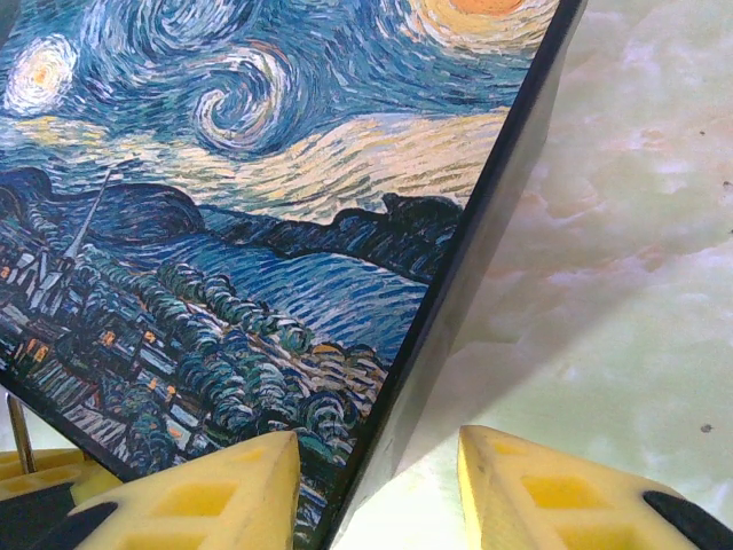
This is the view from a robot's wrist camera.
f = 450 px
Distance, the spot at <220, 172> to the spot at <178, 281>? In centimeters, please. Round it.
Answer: About 3 centimeters.
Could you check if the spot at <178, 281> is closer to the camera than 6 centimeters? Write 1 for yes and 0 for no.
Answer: 0
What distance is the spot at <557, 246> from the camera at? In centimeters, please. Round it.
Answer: It's roughly 18 centimeters from the lens.
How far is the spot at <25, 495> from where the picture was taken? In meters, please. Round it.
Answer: It's 0.14 meters away.
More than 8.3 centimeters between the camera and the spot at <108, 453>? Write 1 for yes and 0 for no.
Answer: 1
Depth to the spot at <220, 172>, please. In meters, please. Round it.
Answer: It's 0.12 meters away.
